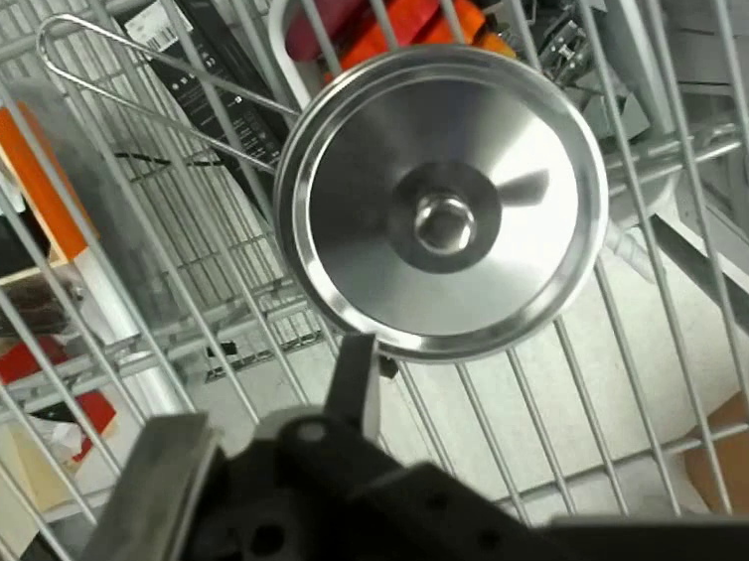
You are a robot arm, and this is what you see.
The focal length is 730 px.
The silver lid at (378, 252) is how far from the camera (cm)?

Depth: 23.0 cm.

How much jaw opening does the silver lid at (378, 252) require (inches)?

Around 4.0 in, I'd say.

